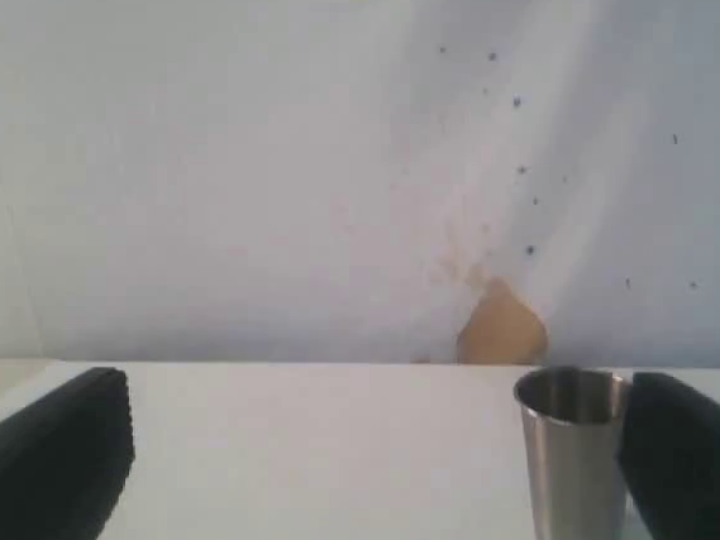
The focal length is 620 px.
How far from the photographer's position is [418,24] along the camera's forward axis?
0.704 meters

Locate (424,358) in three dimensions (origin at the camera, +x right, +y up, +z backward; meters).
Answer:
(0.088, -0.120, -0.852)

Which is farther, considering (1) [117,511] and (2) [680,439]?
(1) [117,511]

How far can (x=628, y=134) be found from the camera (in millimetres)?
707

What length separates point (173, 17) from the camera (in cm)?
74.5

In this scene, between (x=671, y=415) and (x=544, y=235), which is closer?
(x=671, y=415)

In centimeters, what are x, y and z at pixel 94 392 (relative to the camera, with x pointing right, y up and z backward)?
(-4.4, -2.0, -10.6)

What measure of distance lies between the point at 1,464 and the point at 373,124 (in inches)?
27.66

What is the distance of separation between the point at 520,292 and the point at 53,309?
656mm

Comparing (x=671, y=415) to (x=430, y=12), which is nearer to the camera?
(x=671, y=415)

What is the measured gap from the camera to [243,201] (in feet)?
2.669

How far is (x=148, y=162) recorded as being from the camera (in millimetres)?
815

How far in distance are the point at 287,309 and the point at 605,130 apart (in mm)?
461

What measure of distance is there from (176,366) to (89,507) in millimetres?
764

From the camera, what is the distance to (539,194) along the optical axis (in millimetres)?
748

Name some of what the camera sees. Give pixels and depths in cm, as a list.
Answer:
- steel tumbler [572,474]: 43.2 cm

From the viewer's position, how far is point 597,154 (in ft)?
2.364

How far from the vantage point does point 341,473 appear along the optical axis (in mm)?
582
